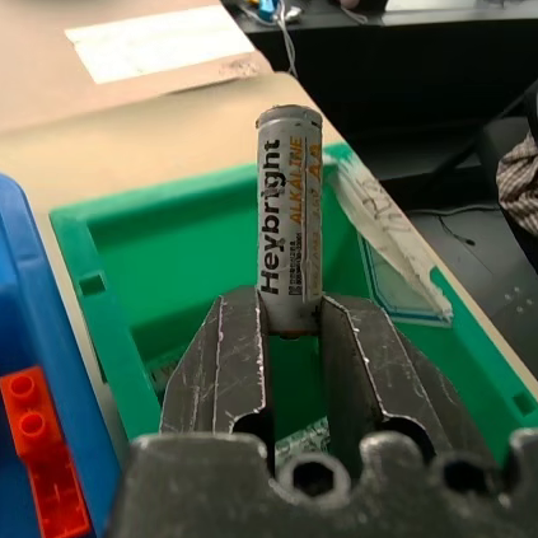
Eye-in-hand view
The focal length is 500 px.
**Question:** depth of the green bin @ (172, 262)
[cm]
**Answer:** I'd say 19.8 centimeters.

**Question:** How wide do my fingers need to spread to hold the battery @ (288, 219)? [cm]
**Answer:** Best guess: 1.3 centimeters.

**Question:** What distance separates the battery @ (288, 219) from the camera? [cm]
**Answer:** I'd estimate 10.3 centimeters.

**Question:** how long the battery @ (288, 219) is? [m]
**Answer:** It's about 0.047 meters long.

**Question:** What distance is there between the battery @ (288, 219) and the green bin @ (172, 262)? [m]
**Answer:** I get 0.102 meters.

